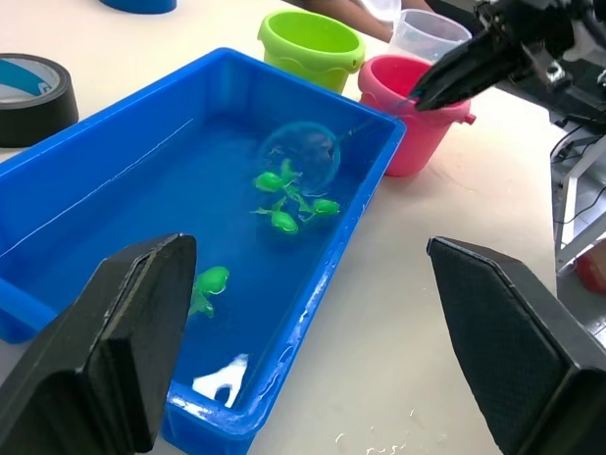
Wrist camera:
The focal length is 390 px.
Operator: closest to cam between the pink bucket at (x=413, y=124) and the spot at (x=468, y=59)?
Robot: spot at (x=468, y=59)
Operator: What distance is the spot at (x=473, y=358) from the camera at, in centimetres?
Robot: 7.7
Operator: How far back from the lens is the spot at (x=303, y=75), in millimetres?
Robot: 362
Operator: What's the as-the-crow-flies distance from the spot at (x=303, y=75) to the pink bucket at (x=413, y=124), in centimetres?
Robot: 11.4
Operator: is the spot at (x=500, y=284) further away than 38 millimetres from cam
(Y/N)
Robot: Y
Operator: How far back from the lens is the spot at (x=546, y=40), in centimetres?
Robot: 24.9
